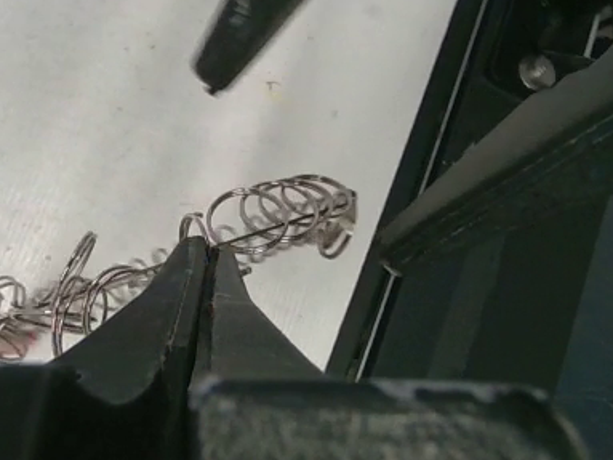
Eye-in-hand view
nearer the camera, the surface at (573, 231) or the surface at (44, 148): surface at (44, 148)
distance camera to the surface at (152, 50) (millimetres): 413
viewer distance to the surface at (319, 250) (millimetres): 436
depth at the surface at (248, 127) (millimetres): 428
the surface at (186, 44) depth estimate (millimetres): 420
the surface at (388, 340) distance from lens (millimetres): 444
